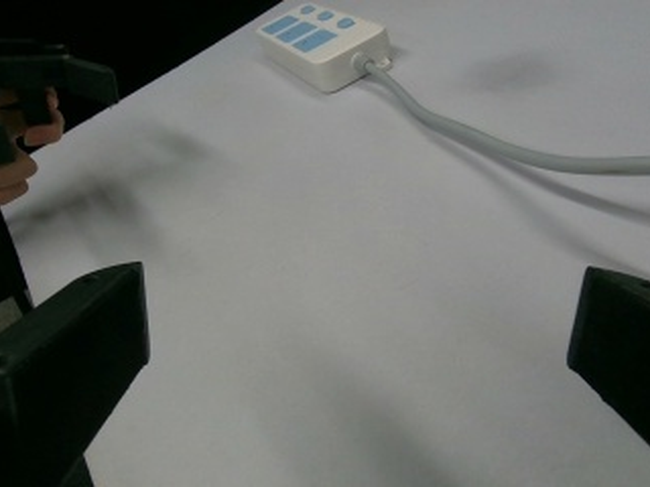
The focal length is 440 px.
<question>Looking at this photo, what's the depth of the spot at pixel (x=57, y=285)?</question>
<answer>approx. 30.0 centimetres</answer>
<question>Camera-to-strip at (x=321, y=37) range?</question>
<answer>approx. 38.2 centimetres</answer>
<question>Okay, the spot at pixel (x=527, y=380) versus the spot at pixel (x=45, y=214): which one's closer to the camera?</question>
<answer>the spot at pixel (x=527, y=380)</answer>
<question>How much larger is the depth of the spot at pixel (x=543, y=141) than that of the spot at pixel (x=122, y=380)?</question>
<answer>approx. 16.4 centimetres</answer>
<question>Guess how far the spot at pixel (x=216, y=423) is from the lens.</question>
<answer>approx. 19.1 centimetres</answer>
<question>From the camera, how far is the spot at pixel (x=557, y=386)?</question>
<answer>approx. 15.9 centimetres</answer>
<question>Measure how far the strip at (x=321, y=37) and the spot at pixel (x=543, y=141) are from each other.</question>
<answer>approx. 21.9 centimetres</answer>
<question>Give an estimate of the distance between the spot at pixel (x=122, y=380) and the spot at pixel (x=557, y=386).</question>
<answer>approx. 14.5 centimetres</answer>
